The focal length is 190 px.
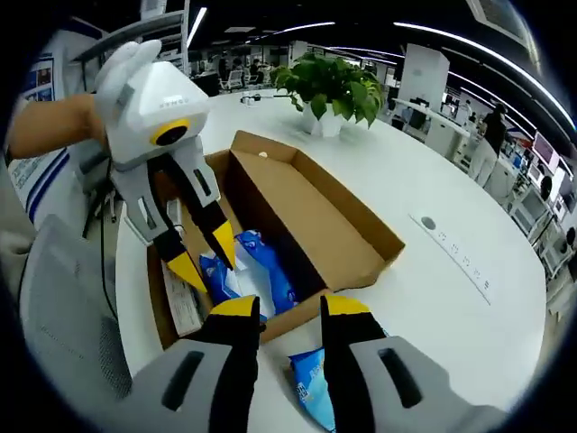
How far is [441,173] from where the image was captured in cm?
51.6

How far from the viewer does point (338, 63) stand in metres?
0.396

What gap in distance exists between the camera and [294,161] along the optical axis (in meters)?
0.409

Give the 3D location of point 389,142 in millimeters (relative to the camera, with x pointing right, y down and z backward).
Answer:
(400, -279, -647)

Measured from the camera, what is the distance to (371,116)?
19.12 inches

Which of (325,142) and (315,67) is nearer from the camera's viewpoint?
(315,67)

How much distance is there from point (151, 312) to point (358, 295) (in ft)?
0.967

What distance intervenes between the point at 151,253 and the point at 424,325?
37.3cm

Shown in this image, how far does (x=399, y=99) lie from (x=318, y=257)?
3899 millimetres

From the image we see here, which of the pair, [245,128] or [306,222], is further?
[245,128]

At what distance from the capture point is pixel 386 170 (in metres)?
0.481

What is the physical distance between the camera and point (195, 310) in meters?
0.149

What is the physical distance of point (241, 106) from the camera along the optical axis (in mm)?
929

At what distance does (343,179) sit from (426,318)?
0.340 m

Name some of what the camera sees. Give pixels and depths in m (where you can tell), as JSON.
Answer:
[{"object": "box", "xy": [334, 216], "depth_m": 0.290}, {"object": "potted plant", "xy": [334, 86], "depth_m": 0.448}, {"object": "socket strip", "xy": [455, 248]}, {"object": "EDI pack", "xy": [311, 383]}]

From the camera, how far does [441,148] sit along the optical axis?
2.037 metres

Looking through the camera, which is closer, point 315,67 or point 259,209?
point 259,209

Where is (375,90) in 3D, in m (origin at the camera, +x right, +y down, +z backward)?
(0.269, -0.383, -0.461)
